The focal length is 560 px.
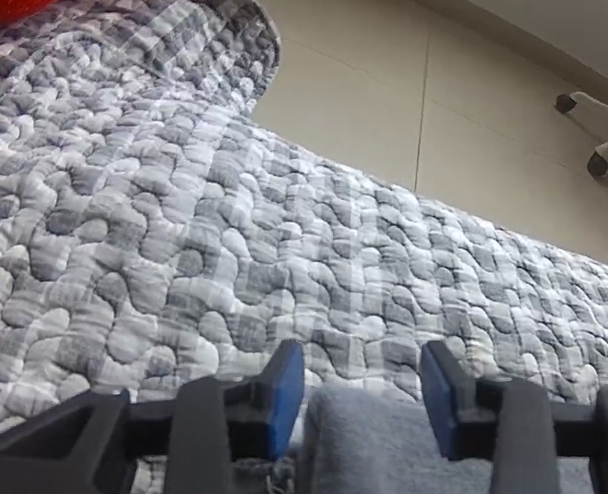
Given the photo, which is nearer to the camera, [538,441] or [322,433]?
[538,441]

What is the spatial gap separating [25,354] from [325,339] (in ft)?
0.436

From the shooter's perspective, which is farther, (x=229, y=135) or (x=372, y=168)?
(x=372, y=168)

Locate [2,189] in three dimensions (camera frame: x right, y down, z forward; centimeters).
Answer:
(-14.6, -2.6, 24.1)

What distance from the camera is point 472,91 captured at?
152.9cm

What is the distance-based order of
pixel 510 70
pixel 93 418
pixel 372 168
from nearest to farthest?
pixel 93 418 → pixel 372 168 → pixel 510 70

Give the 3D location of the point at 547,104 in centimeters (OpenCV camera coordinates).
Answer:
(80.6, -47.3, 169.2)

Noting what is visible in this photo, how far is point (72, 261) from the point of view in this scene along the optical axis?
0.229m

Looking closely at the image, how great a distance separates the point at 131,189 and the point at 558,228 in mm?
1141

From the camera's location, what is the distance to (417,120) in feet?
4.249

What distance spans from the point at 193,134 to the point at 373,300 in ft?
0.467

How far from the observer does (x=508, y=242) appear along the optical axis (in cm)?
37.4

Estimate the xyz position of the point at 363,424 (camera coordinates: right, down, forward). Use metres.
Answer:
(0.019, 0.059, 0.178)

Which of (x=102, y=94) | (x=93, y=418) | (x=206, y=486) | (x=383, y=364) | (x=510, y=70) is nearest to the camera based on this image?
(x=206, y=486)

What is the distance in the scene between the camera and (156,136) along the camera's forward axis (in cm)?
30.6

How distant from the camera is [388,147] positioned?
3.870 feet

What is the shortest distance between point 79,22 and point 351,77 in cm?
103.3

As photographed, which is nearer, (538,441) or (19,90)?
(538,441)

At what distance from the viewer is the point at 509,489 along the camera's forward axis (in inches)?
2.54

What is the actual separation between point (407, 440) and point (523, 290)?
18.6 cm

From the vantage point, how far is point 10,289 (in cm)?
21.1

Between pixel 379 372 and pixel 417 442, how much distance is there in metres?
0.070

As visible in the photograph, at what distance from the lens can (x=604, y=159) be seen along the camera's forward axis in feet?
4.666
